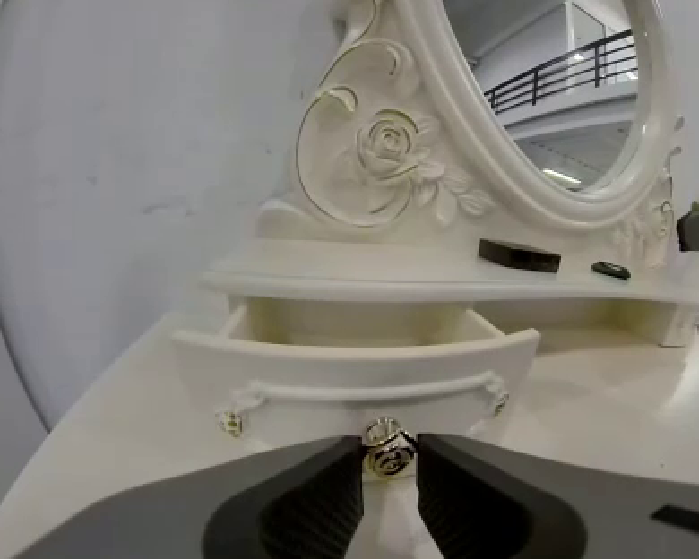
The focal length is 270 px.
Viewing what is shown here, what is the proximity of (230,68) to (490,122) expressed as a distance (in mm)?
280

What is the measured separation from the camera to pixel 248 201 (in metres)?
0.287

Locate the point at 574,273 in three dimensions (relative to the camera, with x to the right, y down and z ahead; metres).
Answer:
(0.252, -0.011, 0.244)

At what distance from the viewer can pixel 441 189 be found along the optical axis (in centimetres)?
26.9

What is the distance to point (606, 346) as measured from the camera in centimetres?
26.2

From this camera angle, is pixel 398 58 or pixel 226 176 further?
pixel 226 176

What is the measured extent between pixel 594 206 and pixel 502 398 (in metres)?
0.338

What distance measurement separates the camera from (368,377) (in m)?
0.106

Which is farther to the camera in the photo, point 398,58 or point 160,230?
point 160,230

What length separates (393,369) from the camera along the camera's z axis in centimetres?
10.5

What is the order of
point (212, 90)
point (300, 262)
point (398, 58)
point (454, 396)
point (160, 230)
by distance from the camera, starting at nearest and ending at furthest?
point (454, 396)
point (300, 262)
point (398, 58)
point (212, 90)
point (160, 230)

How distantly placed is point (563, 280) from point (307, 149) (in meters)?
0.262

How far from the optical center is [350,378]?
0.347ft

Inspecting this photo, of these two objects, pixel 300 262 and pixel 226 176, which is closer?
pixel 300 262

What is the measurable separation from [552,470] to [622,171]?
516 millimetres

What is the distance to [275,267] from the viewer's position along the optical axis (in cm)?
16.5

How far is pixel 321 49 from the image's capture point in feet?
0.808

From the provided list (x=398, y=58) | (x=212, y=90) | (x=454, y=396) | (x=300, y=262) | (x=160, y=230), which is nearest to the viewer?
(x=454, y=396)

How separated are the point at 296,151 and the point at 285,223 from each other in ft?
0.223

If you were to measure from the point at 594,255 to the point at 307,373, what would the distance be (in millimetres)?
437

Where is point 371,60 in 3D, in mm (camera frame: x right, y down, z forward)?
(15, -209, 220)

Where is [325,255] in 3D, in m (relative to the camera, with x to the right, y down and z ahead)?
(-0.019, -0.019, 0.215)

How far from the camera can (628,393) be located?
17.6 cm
